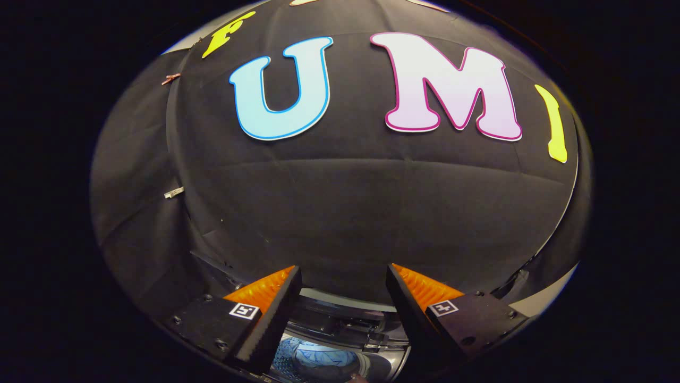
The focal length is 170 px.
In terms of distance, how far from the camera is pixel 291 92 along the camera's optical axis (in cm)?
32.3

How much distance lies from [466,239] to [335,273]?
1.574ft

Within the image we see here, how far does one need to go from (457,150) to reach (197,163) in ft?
2.851

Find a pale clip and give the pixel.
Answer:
[173, 192]

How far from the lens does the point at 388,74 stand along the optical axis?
0.261 meters

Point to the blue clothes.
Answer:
(313, 359)

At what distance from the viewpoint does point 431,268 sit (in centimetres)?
48.1

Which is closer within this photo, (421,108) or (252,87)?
(421,108)

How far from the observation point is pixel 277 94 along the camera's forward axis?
0.332 metres

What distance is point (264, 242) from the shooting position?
61.8 centimetres

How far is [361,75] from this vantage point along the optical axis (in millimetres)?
274

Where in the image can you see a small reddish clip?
(170, 79)

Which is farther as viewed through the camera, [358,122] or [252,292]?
[358,122]

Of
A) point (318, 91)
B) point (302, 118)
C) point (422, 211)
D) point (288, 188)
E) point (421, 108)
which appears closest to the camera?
point (421, 108)

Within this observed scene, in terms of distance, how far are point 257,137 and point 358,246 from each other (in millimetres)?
458

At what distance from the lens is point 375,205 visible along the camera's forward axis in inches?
16.48

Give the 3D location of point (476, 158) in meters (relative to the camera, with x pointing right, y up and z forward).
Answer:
(0.292, 0.101, 0.294)

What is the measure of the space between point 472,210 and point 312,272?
619 millimetres

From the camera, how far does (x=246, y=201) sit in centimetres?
52.6

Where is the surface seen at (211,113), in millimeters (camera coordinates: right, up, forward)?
(-453, 334, 388)

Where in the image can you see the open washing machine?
(340, 314)
